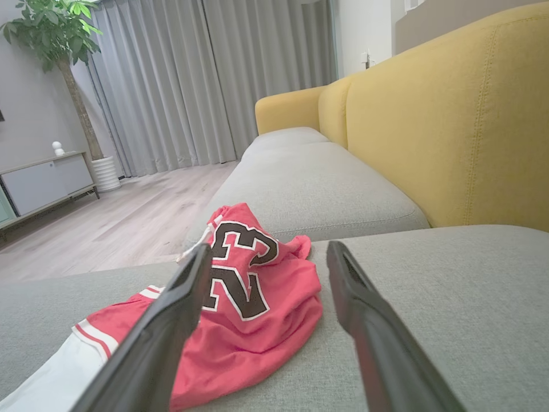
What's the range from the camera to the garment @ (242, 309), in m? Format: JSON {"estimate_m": 0.239}
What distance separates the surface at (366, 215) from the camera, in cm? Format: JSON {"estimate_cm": 58.7}
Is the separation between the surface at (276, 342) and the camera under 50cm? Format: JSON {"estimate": true}
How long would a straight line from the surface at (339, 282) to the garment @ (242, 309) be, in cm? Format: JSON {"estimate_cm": 17.4}
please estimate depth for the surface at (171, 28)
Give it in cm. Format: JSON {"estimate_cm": 326.9}
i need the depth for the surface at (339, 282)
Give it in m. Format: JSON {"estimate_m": 0.086}
